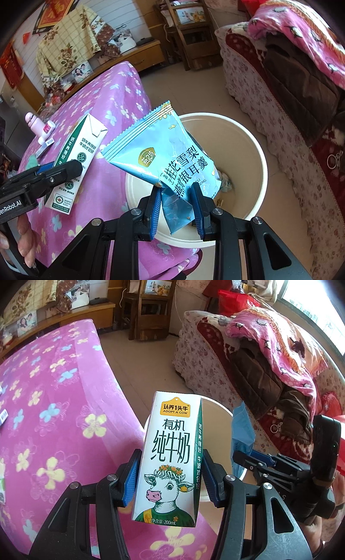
**Range to point x=97, y=92 (centimeters)? Just the number.**
39.0

**Tell me how far into the scene the low cabinet at x=138, y=55 sits, measured from the camera. Use centimeters. Just the number.**
106.2

**i need the depth for the flower-patterned sofa at x=269, y=96
Use centimeters. Just the number.**
35.6

**What's the distance from my viewpoint to the white waste bucket at x=256, y=150 (centimeters)? Just the number.**
20.5

**The white waste bucket at x=256, y=150 and the flower-patterned sofa at x=269, y=96: distance (centimeters)? Just the number.**
31.9

**Could you estimate how much farther point x=141, y=85 is from the camera than point x=174, y=208 (centimeters)? Just the number.**
51.9

**How far is the blue snack bag at x=164, y=155 from me, looking through this camera (centimeters)? Just the number.**
10.7

